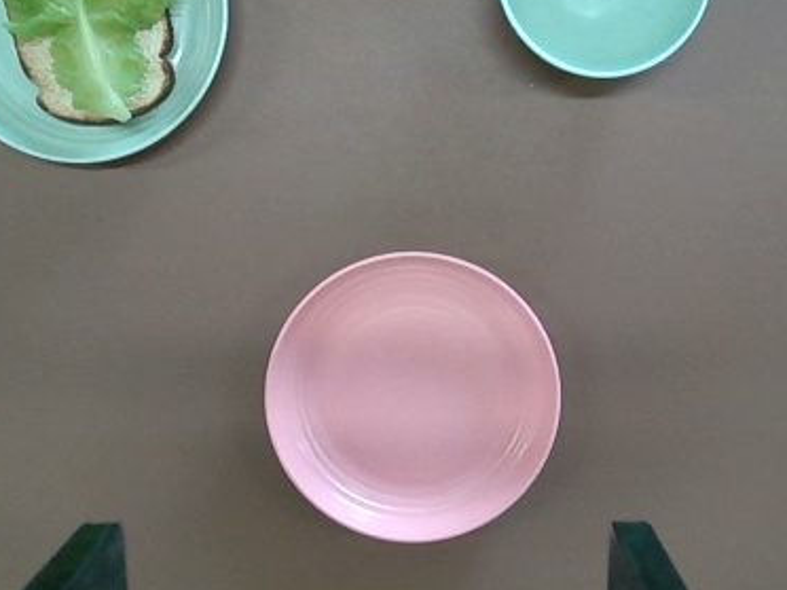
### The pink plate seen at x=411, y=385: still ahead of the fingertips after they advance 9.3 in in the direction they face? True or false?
true

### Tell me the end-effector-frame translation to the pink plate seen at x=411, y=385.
0.1 in to the right / 3.2 in down / 15.9 in forward

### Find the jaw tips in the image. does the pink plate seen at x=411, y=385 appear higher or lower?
higher

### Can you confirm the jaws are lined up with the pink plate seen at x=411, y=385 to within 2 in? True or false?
false

